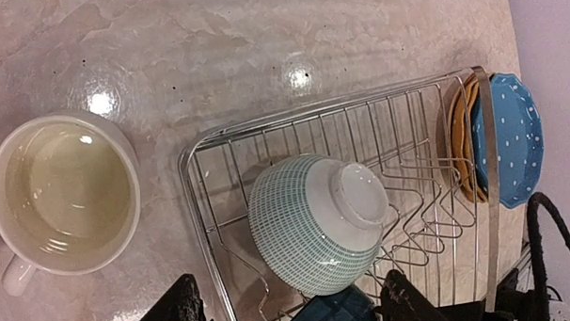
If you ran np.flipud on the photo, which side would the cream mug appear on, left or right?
left
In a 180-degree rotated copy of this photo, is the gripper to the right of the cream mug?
no
